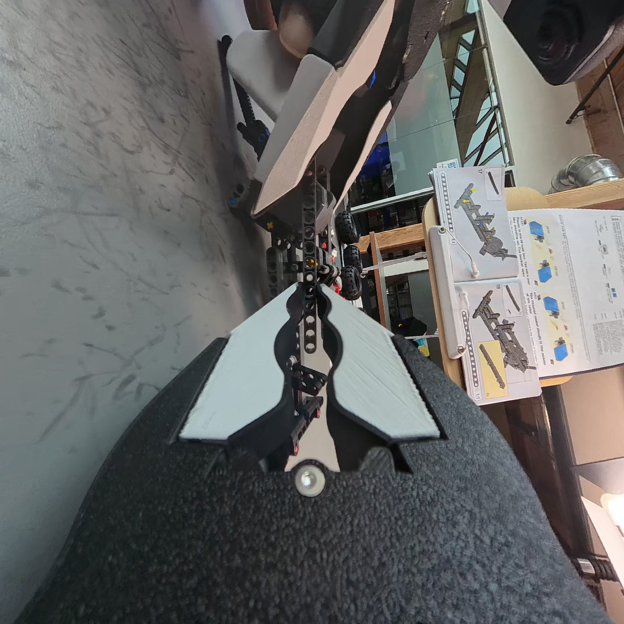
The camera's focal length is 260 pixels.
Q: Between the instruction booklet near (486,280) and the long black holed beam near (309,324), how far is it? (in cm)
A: 40.7 cm
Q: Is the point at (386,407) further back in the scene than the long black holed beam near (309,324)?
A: No
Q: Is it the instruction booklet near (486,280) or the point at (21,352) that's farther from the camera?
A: The instruction booklet near (486,280)
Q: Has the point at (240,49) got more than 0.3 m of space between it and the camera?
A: No
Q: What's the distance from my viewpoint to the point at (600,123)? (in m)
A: 2.965 m
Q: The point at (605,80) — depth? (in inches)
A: 112.8 in
